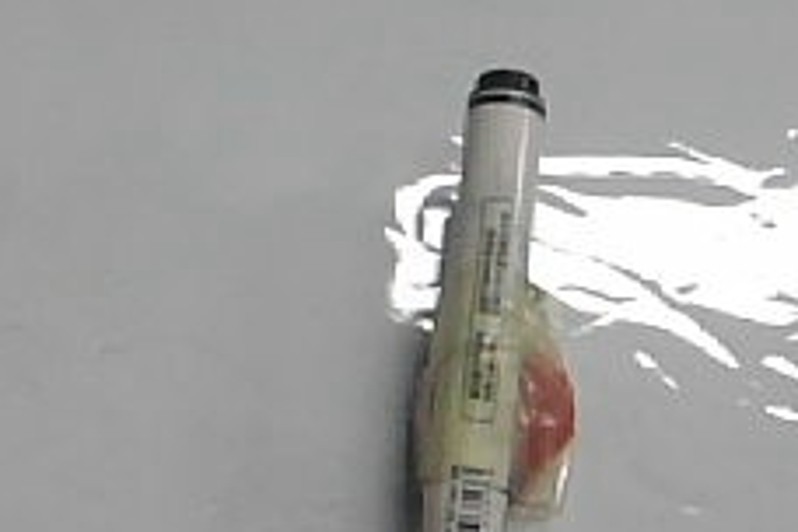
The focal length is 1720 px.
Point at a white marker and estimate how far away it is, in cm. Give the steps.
Position in the image: (470, 383)
Opposite edges: (416, 430), (517, 439)
Size in the image = √((517 − 416)² + (439 − 430)²) = 101 px
True size ≈ 1.9 cm
Depth = focal length × true size ÷ size in the image = 1720 × 1.9 ÷ 101 = 32.4 cm
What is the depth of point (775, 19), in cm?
38.3
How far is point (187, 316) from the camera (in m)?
0.348
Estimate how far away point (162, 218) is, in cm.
35.8
